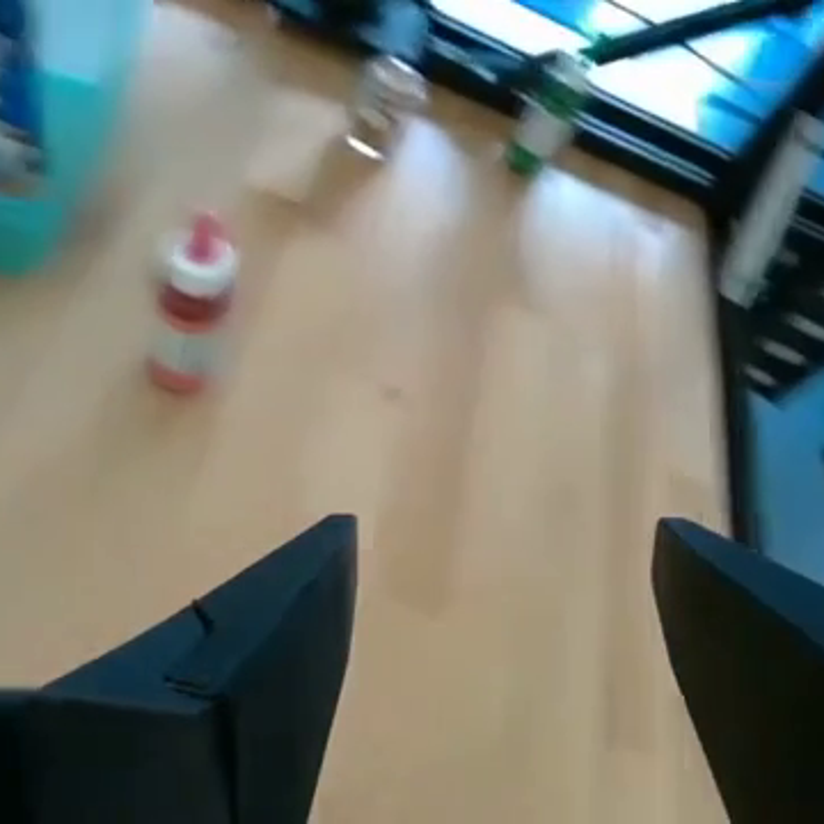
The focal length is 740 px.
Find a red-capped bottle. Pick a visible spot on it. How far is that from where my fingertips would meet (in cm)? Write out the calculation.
Where the fingertips would meet: at (503, 549), depth ≈ 11.0 cm
Red-capped bottle: at (202, 262), depth ≈ 32.1 cm
Forward = object depth - fingertip depth = 32.1 - 11.0 = 21.1 cm
Right of the fingertips ≈ -11.1 cm
Down from the fingertips ≈ -8.7 cm
Total distance = √(forward² + right² + down²) = √(21.1² + (-11.1)² + (-8.7)²) = 25.4 cm
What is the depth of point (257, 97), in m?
0.53
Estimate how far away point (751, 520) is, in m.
0.50
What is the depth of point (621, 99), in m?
0.66
